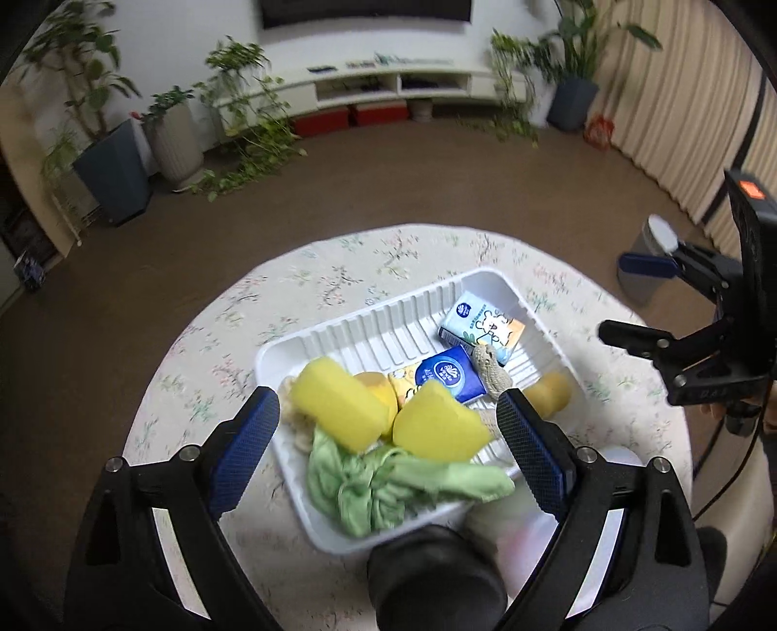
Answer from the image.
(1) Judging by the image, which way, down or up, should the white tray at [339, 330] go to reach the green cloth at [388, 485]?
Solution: down
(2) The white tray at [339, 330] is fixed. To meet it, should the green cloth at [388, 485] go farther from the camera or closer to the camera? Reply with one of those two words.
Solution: farther
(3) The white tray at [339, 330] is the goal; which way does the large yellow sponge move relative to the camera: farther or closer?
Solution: farther
